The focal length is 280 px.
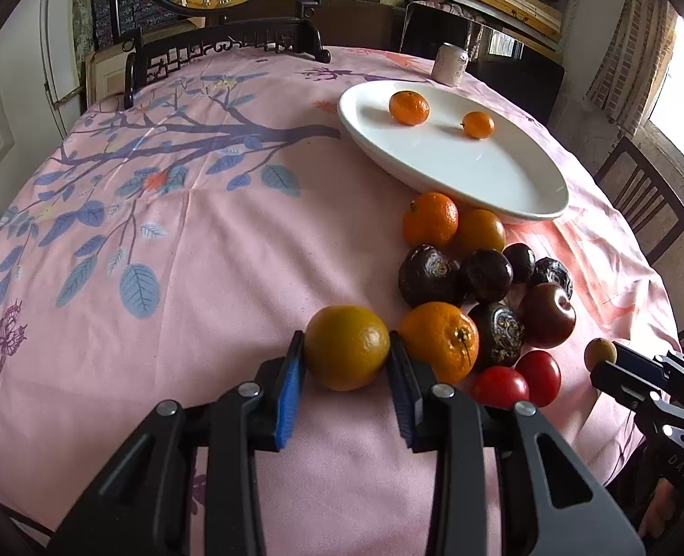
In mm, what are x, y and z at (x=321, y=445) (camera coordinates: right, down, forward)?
(-9, 74, 107)

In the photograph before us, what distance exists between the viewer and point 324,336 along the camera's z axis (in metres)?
0.103

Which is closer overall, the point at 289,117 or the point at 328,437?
the point at 328,437

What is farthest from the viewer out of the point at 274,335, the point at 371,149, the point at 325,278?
the point at 371,149

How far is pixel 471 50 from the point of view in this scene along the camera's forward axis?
5.753 feet

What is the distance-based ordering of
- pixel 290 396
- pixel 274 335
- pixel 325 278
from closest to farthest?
pixel 290 396 < pixel 274 335 < pixel 325 278

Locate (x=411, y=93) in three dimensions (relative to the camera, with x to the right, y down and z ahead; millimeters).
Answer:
(74, -197, 245)

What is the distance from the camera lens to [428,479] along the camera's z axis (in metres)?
0.100

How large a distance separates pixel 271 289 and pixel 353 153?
0.482 feet

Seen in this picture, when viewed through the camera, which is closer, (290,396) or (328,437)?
(290,396)

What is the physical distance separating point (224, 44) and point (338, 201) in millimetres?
464

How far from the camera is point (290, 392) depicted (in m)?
0.086

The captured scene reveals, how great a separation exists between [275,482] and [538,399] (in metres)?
0.135

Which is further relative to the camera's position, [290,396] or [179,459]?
[290,396]

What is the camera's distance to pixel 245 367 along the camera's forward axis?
0.404 feet

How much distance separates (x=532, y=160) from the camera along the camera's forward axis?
258 mm

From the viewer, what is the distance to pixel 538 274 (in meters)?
0.160

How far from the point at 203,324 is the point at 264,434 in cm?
8.5

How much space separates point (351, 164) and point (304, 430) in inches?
7.70

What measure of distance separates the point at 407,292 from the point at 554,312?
8.9 centimetres

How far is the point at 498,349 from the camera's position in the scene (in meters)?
0.122

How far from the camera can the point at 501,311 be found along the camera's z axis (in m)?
0.131

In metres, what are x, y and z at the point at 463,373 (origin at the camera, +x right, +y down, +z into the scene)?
(0.052, 0.041, 0.106)
